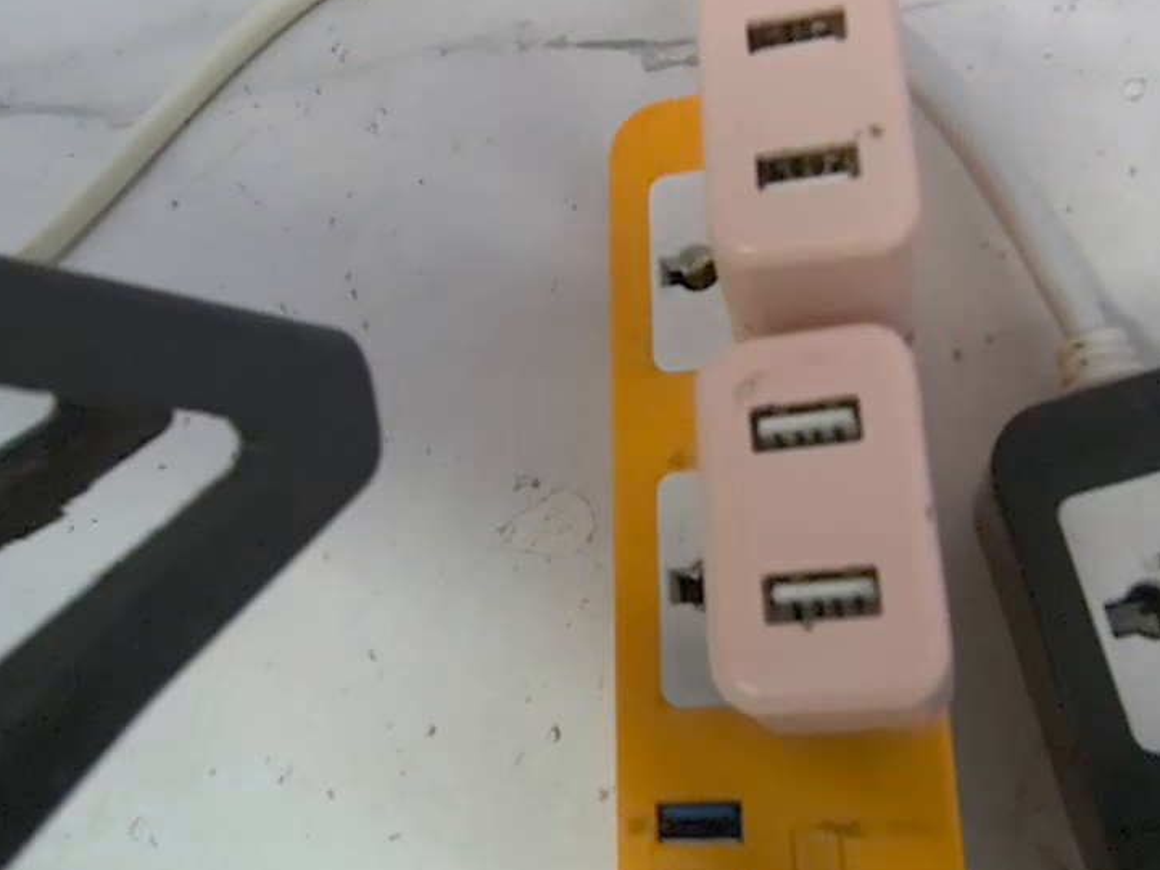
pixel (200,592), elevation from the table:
0.108 m
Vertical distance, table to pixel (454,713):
0.000 m
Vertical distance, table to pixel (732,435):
0.076 m
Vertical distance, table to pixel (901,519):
0.076 m
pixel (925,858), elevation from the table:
0.030 m
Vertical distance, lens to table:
0.195 m
